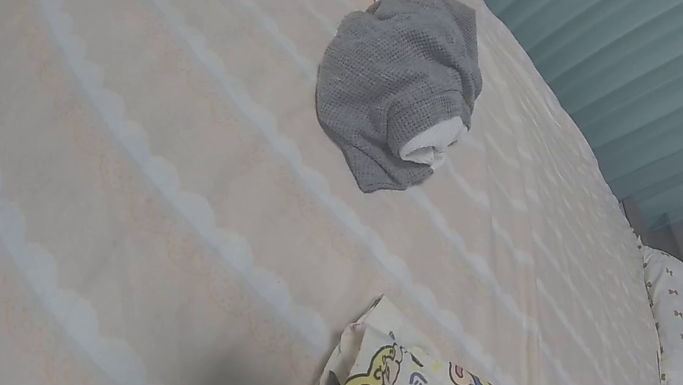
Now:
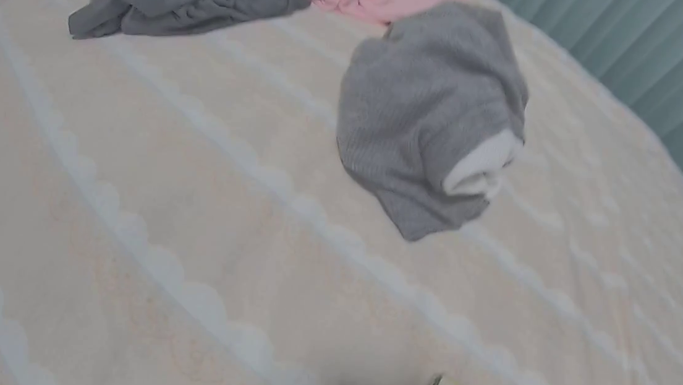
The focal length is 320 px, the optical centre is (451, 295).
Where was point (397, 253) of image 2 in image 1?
[353, 199]
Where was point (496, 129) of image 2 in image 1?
[449, 114]
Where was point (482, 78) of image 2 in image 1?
[448, 70]
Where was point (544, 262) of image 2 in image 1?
[468, 229]
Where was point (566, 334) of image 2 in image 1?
[478, 289]
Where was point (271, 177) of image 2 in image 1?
[258, 116]
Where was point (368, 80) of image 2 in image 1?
[356, 51]
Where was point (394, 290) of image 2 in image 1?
[349, 227]
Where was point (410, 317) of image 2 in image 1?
[360, 250]
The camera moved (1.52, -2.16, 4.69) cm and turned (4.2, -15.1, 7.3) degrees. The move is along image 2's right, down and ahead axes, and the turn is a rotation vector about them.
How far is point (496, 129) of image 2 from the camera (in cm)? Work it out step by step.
Match in image 1: (449, 114)
Lens distortion: too large to triangulate
Depth ≈ 19.0 cm
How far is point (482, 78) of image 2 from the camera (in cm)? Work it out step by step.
Match in image 1: (448, 70)
Lens distortion: too large to triangulate
Depth ≈ 18.9 cm
